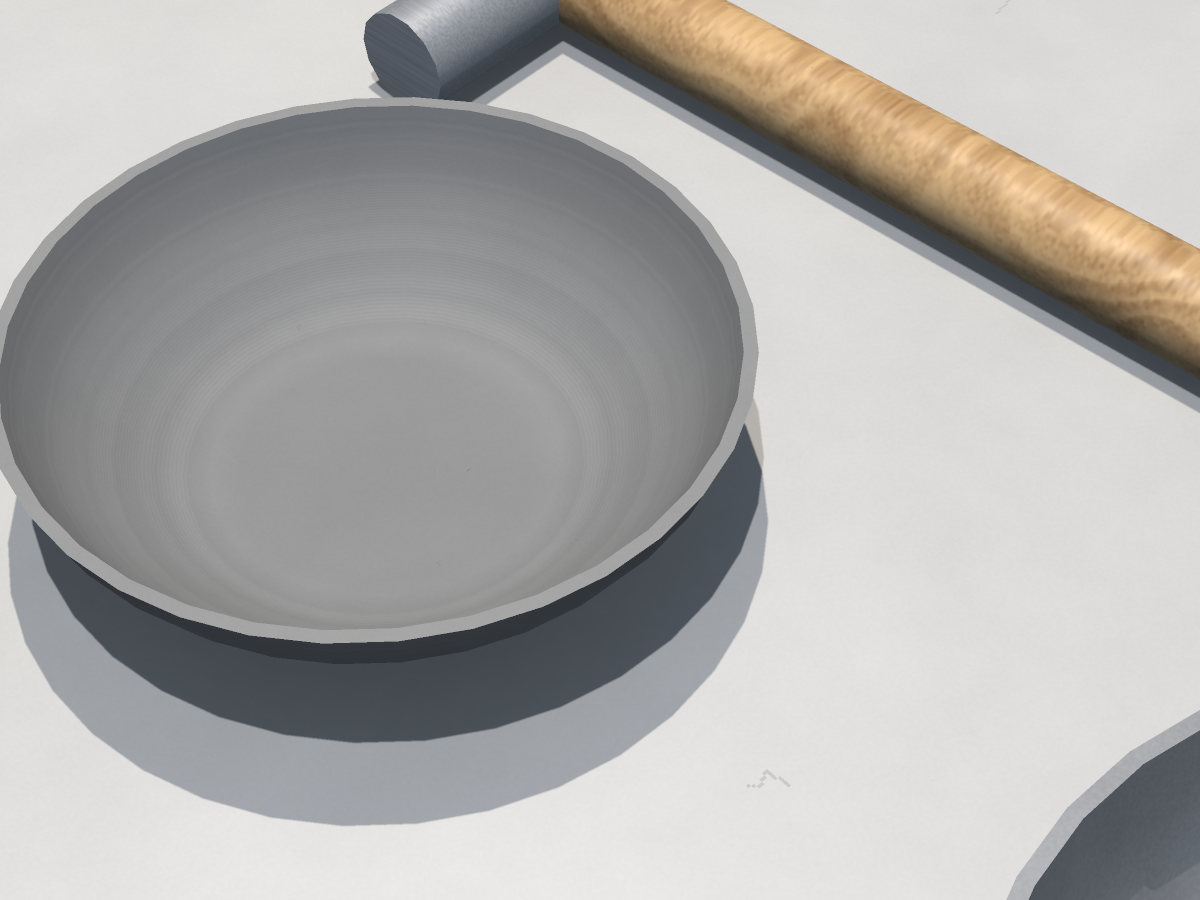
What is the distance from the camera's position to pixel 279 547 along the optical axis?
1.524 ft

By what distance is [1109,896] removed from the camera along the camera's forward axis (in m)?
0.366

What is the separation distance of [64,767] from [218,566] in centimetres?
5.2

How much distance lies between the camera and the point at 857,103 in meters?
0.530

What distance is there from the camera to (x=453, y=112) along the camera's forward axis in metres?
0.504

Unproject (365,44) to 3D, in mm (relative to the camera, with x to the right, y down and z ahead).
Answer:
(-58, -101, 565)

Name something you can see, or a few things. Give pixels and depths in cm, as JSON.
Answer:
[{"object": "bowl", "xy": [373, 377], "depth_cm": 49.8}]

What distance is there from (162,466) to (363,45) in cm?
15.7

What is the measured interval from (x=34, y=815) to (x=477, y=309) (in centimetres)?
15.2

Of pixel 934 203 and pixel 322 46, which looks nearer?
pixel 934 203

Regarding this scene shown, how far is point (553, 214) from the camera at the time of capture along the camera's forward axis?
1.655 ft

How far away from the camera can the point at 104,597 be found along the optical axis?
0.461 meters

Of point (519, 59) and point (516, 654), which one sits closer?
point (516, 654)

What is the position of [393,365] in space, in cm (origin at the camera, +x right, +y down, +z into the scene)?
(-4.6, -1.9, 50.0)

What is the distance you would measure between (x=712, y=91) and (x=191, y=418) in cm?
15.4

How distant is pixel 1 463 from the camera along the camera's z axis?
1.416 ft

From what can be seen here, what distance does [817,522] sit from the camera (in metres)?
0.475

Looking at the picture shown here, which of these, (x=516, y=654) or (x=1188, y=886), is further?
(x=516, y=654)
